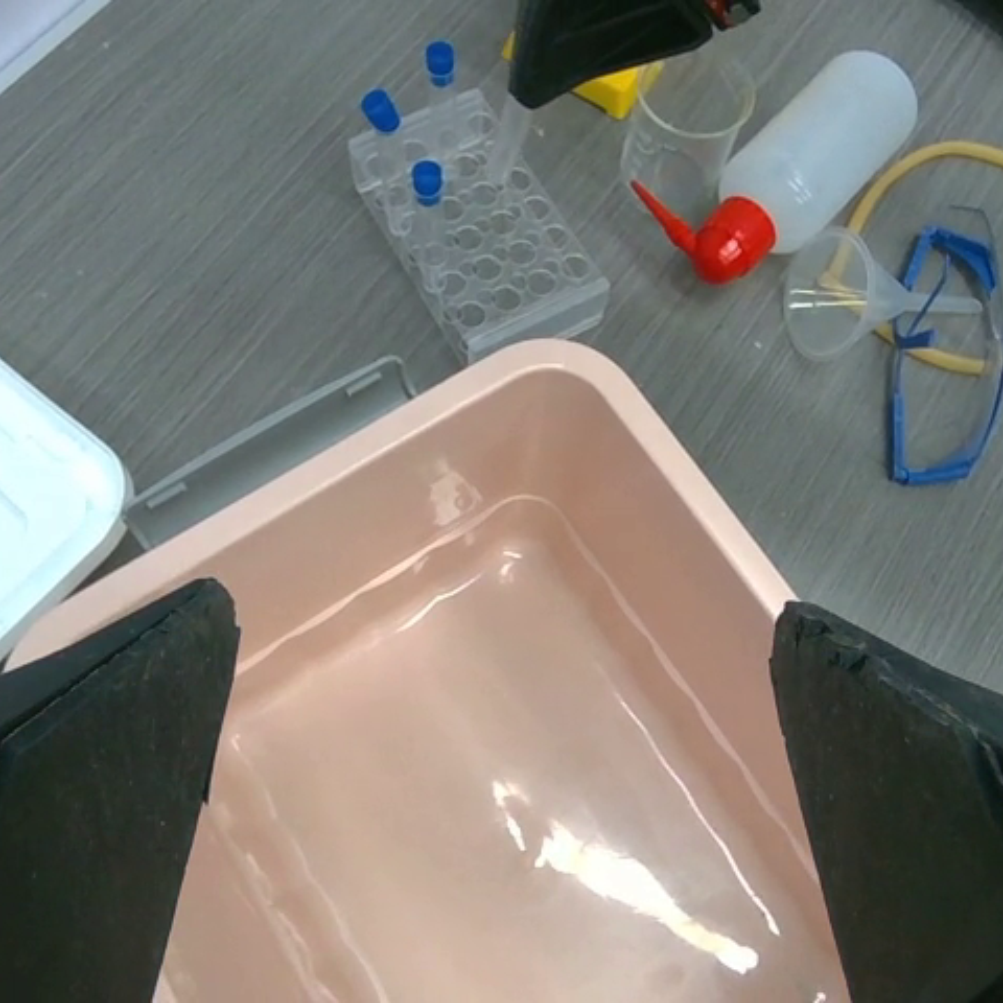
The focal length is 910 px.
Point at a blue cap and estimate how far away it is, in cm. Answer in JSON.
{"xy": [375, 105], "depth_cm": 38.8}
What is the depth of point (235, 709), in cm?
38.4
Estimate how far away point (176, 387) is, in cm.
43.9
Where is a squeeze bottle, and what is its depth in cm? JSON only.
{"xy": [818, 151], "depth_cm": 44.4}
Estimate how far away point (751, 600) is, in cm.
27.6
